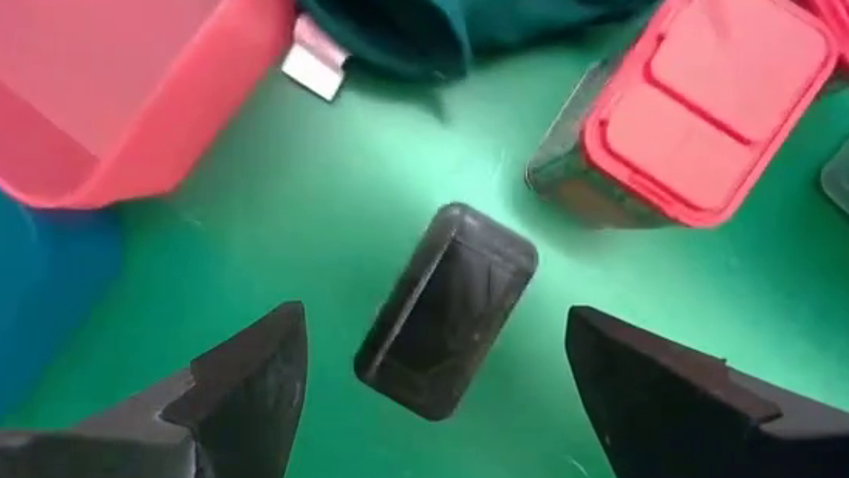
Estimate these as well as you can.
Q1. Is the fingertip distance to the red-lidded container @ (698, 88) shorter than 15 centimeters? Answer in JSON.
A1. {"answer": true}

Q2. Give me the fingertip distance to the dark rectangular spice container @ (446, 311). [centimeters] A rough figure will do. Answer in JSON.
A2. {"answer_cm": 3}

